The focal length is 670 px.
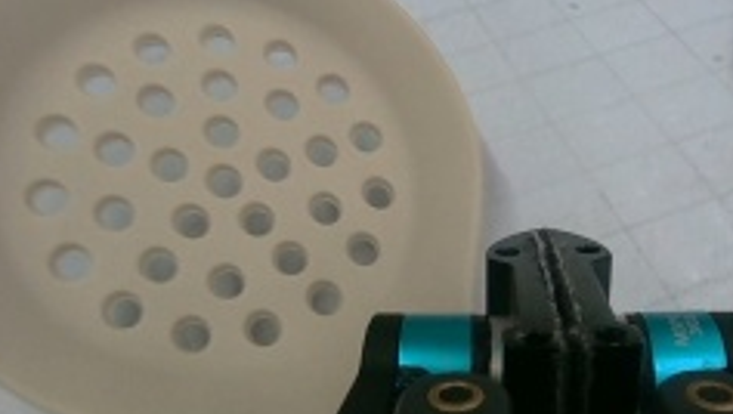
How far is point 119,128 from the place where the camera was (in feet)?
0.46

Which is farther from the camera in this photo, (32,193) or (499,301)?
(32,193)

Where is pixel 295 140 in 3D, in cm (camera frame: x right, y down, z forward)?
(-1.4, -1.3, 14.4)

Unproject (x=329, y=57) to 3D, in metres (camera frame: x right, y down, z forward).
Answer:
(-0.007, -0.031, 0.149)

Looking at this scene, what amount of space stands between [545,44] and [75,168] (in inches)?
4.97

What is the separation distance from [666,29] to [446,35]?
2.52 inches

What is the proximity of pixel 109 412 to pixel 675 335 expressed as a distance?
0.295 ft

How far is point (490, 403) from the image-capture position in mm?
63

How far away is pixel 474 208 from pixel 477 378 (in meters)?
0.07

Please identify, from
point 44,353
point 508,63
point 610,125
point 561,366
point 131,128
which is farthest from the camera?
point 508,63

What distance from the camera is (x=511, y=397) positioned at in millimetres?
70

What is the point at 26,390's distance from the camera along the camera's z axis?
0.11 meters

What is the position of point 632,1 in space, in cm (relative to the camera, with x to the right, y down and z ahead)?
(8.1, -6.3, 20.0)

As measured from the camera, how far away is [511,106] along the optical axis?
7.00 inches

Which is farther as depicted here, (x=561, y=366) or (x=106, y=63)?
(x=106, y=63)

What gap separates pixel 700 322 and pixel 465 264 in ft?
0.19

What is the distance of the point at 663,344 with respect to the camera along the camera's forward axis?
2.72 inches

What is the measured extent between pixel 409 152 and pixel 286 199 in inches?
1.09

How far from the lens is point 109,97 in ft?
0.46

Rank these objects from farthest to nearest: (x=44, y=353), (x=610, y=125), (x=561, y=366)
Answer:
(x=610, y=125) → (x=44, y=353) → (x=561, y=366)

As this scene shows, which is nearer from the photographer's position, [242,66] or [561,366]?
[561,366]

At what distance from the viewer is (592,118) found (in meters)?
0.17

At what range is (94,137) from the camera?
13.8 centimetres
